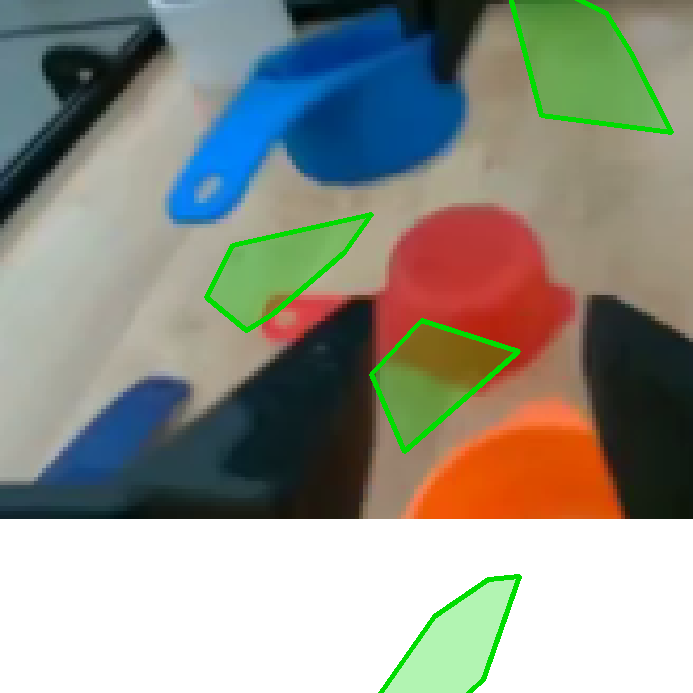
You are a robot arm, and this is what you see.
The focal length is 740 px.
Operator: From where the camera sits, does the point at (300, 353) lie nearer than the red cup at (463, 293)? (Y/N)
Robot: Y
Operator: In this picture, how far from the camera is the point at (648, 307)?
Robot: 319 millimeters
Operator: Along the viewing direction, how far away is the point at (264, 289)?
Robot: 409 millimeters
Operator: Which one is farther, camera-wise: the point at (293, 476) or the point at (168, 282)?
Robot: the point at (168, 282)
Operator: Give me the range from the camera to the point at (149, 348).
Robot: 406 millimeters
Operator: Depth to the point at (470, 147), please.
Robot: 437 millimeters
